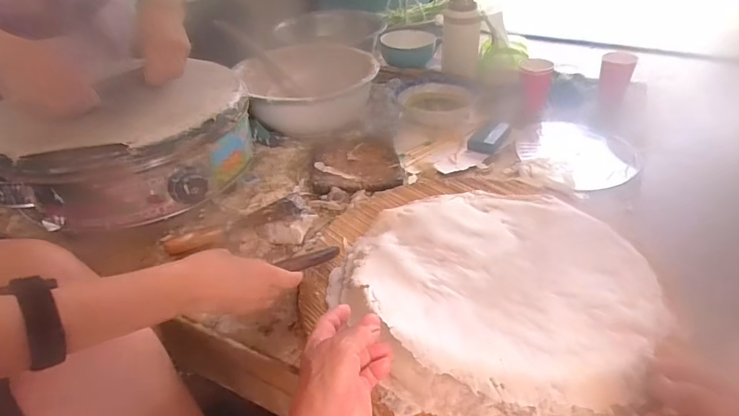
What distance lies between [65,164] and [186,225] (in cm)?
17.3

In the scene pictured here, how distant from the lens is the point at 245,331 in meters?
0.504

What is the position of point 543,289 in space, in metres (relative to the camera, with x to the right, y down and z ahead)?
(0.202, 0.094, 0.518)

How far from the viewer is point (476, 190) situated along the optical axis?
0.686 meters

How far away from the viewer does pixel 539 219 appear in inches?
24.08

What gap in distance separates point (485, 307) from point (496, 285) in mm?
40

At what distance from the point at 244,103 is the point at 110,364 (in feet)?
1.497

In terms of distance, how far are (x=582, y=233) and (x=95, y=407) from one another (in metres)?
0.569

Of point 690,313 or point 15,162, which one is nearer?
point 15,162

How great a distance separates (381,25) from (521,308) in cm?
83.5

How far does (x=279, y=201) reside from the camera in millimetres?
679

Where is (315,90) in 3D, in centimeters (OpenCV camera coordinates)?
(-10.8, -23.8, 90.7)

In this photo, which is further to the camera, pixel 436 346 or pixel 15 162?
pixel 15 162

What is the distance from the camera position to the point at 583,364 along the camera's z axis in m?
0.429

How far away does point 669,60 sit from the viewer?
2.119m

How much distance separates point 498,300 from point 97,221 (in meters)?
0.526

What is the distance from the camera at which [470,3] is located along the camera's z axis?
93.8cm

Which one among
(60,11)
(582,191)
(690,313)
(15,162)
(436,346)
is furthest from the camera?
(690,313)

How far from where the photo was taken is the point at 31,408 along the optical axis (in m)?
0.400

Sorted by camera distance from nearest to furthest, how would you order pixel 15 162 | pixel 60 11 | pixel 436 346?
1. pixel 436 346
2. pixel 15 162
3. pixel 60 11

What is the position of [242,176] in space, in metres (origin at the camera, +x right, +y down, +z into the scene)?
(-0.211, -0.053, 0.742)

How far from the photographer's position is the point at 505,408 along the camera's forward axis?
40.8 centimetres

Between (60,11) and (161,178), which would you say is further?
(60,11)
